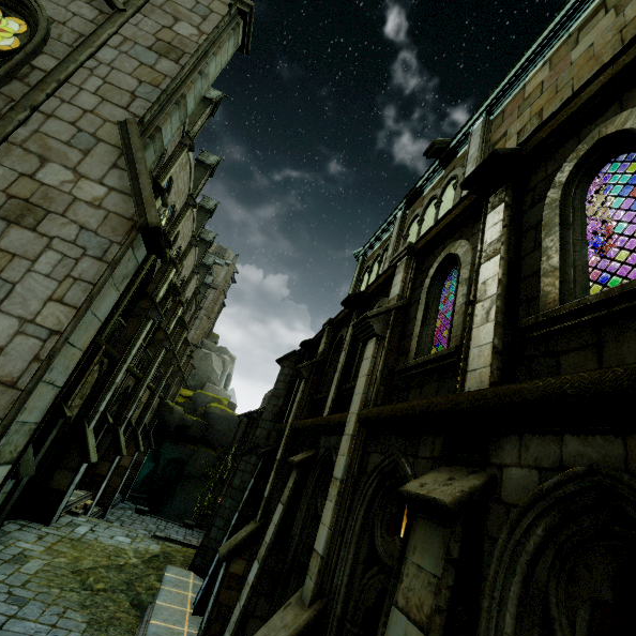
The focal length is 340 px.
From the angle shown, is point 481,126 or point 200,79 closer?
point 200,79

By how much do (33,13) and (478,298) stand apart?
9.77m

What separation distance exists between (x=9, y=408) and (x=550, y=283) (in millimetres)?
6668

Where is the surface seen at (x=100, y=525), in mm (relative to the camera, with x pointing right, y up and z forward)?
(-9581, -9093, 15415)

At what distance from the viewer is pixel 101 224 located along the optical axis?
5.64m

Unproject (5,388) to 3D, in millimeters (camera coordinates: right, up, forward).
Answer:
(-4158, -926, 4618)

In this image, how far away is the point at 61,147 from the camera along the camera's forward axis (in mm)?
5839

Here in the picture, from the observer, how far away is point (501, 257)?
3.97 metres

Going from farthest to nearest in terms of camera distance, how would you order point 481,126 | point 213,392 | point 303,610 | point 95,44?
point 213,392 → point 481,126 → point 95,44 → point 303,610

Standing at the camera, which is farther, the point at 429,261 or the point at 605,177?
the point at 429,261

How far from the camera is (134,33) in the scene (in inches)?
278

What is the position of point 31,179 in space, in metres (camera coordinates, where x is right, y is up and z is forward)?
(-4.66, 2.27, 5.54)

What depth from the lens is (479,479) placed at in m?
2.91

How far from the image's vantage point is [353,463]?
5.33 m

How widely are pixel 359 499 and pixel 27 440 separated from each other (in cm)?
490

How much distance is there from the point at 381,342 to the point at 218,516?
1148 cm

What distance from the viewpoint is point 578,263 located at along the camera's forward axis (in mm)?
3316

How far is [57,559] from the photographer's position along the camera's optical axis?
11.1 metres

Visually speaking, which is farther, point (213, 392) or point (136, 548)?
point (213, 392)

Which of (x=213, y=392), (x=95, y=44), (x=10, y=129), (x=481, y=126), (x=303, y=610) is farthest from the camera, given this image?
(x=213, y=392)

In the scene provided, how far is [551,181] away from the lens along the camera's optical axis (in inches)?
157

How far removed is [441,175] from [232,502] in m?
14.2

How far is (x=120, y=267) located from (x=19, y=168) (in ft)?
7.43
